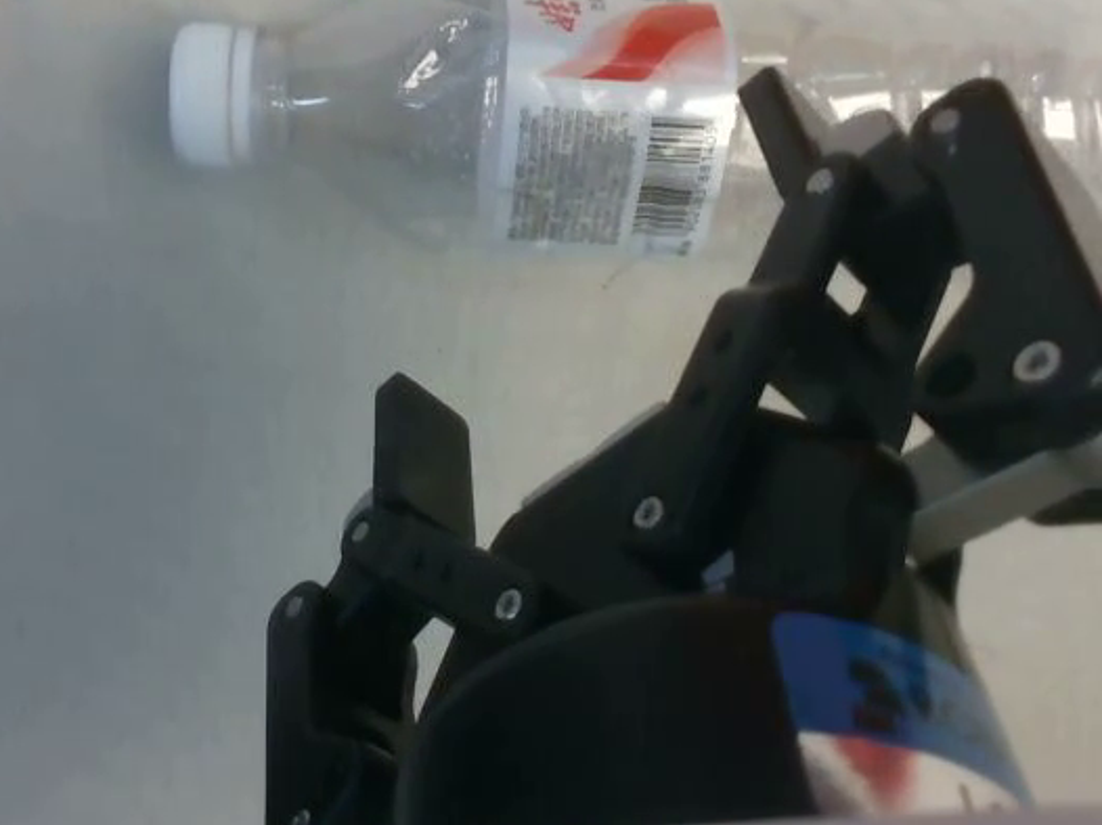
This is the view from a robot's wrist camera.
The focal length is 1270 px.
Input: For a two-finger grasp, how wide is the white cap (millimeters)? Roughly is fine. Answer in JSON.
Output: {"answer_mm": 18}
